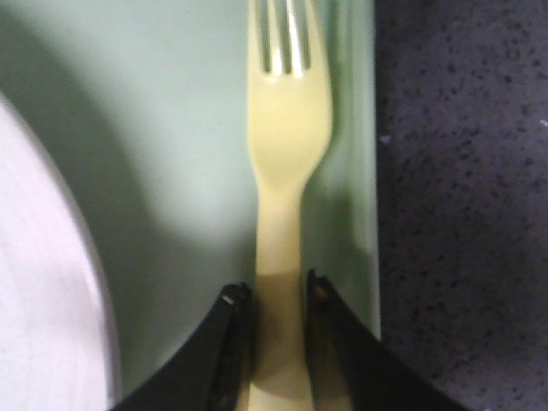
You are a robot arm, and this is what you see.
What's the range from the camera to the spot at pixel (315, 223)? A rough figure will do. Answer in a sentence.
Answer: I'd say 131 millimeters.
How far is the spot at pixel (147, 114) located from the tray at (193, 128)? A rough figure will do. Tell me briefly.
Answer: Approximately 14 millimeters.
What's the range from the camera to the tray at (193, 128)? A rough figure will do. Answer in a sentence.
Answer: I'd estimate 130 millimeters.
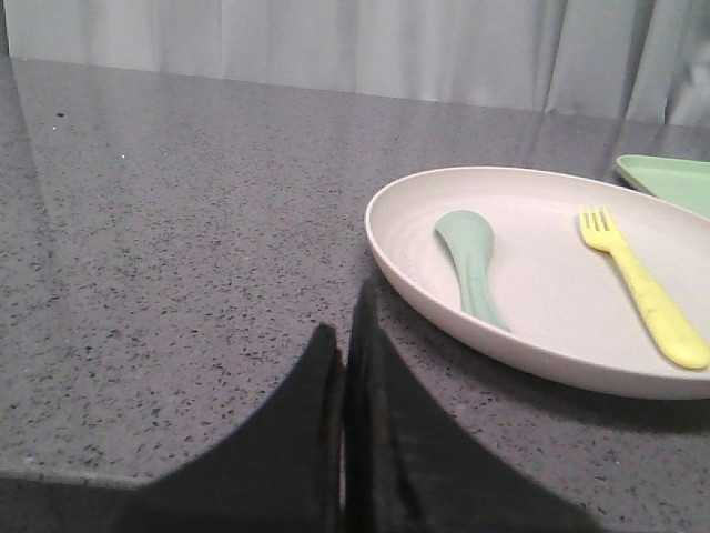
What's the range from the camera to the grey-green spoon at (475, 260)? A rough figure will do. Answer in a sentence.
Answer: I'd say 308 millimeters.
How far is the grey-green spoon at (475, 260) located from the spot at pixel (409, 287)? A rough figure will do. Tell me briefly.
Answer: Approximately 78 millimeters.
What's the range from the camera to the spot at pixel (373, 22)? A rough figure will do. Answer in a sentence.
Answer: I'd estimate 716 millimeters.
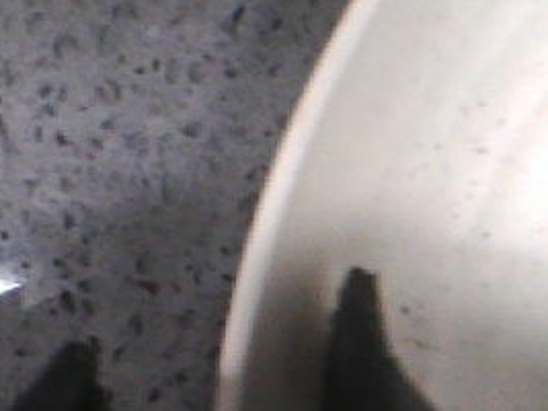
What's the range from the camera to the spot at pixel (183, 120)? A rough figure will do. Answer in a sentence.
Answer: I'd say 138 millimeters.
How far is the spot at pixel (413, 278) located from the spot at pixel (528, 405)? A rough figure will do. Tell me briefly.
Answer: Approximately 25 millimeters.
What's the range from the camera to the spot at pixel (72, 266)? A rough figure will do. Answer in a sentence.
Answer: I'd estimate 139 millimeters.
